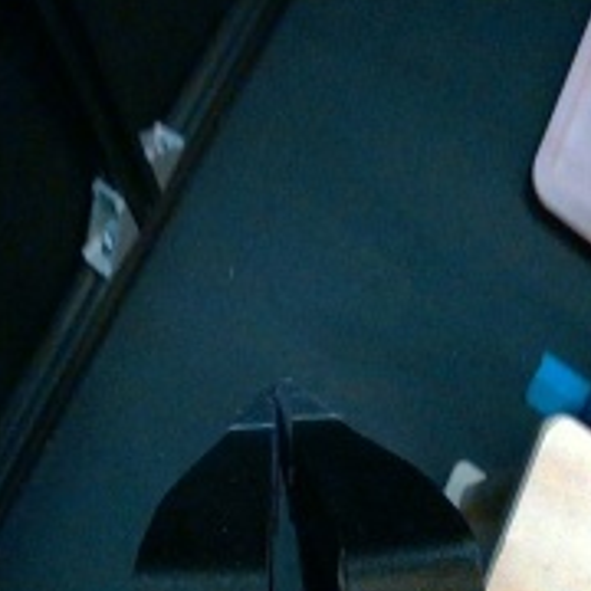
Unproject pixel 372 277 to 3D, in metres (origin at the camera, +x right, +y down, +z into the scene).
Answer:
(0.046, -0.008, 0.317)

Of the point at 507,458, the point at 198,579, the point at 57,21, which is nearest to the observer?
the point at 198,579

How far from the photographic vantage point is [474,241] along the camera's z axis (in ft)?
1.050

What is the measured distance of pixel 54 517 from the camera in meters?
0.290

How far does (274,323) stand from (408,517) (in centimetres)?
23.8

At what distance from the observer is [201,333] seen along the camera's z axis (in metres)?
0.313

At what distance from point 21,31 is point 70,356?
142 millimetres

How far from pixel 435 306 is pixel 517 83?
0.128m

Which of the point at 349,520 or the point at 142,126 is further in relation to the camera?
the point at 142,126

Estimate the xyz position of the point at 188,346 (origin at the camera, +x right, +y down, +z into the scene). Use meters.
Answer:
(-0.066, 0.024, 0.312)

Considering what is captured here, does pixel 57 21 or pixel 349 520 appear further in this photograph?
pixel 57 21

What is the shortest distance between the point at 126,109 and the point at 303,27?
14.0 cm

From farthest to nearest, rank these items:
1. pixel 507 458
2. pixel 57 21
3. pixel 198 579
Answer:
pixel 507 458 > pixel 57 21 > pixel 198 579

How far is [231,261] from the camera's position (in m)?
0.322

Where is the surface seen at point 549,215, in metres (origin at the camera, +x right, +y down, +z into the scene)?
(0.154, -0.036, 0.324)

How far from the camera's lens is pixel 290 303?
316 mm

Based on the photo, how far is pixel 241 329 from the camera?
312 mm

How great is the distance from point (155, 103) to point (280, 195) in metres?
0.089

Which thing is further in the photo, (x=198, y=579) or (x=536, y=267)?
(x=536, y=267)

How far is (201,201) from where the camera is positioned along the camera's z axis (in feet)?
1.085

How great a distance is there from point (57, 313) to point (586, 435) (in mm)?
279

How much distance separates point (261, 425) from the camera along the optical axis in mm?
114

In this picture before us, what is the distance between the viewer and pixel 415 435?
29.5 cm
